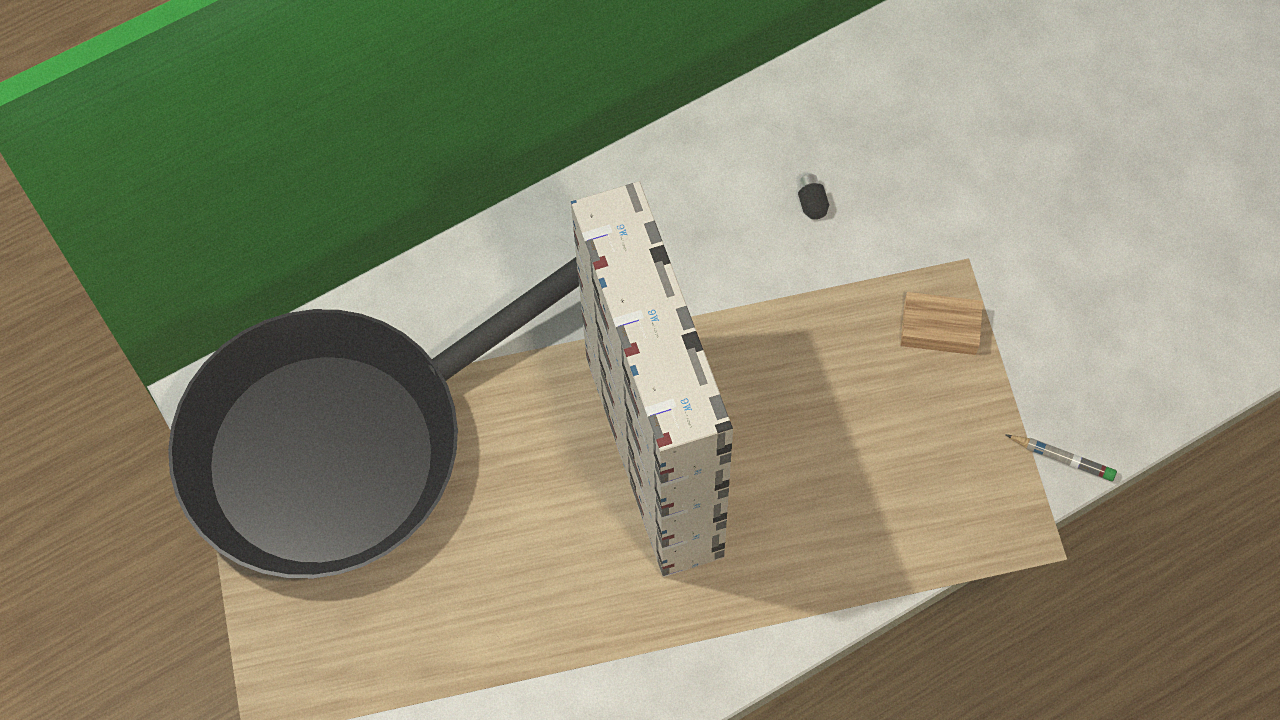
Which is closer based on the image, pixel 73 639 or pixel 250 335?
pixel 250 335

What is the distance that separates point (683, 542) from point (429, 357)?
10.88 inches

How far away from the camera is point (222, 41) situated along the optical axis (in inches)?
65.32

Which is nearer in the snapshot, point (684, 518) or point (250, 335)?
point (684, 518)

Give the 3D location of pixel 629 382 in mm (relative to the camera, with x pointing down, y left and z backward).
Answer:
(16, 8, -1450)

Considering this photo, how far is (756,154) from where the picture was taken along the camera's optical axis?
1814 mm

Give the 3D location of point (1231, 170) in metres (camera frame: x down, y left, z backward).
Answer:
(-0.170, -0.531, -1.799)

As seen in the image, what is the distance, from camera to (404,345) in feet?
5.575

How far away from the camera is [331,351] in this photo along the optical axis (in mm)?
1730

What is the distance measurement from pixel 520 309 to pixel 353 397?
16.6cm

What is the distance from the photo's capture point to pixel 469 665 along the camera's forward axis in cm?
162.5

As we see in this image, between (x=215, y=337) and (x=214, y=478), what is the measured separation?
0.396 metres

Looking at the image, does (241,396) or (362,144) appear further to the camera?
(362,144)

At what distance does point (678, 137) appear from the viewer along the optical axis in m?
1.822

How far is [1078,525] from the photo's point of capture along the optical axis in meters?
2.540

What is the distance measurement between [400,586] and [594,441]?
204 millimetres

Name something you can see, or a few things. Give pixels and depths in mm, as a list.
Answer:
- pan (326, 435): 1704 mm
- block (941, 323): 1718 mm

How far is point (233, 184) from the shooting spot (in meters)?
1.843
